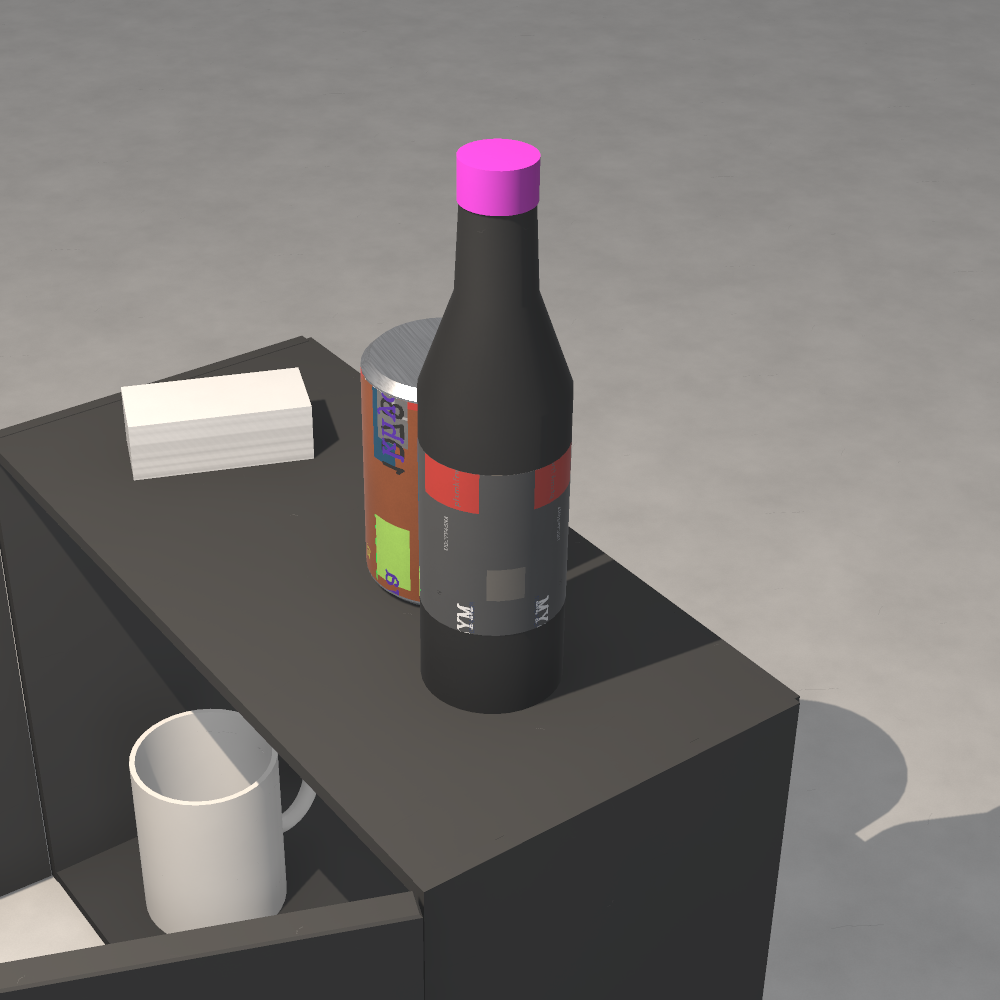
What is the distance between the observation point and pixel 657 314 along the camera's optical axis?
5.680ft

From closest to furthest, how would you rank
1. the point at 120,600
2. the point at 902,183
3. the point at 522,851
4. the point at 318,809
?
the point at 522,851, the point at 120,600, the point at 318,809, the point at 902,183

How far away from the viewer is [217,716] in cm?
106.7

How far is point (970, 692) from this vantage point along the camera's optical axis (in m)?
1.268

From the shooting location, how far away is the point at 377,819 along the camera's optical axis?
714 mm

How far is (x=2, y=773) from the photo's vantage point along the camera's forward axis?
1050mm

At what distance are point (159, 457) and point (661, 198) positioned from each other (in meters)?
1.133

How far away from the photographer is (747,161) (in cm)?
204.0

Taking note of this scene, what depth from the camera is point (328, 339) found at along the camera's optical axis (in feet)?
5.518

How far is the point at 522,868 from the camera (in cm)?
71.1

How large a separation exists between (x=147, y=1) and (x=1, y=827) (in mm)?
1645

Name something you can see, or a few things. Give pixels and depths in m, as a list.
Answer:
- bottle [494,453]: 0.700 m

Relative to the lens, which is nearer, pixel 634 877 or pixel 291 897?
pixel 634 877

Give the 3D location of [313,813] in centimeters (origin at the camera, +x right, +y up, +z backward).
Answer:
(-11.4, -19.2, -114.8)

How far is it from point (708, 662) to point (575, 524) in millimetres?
639

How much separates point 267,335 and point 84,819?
67.9cm

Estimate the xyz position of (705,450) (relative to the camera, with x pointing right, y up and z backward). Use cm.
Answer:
(16.7, 4.0, -152.9)

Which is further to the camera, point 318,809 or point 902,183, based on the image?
point 902,183
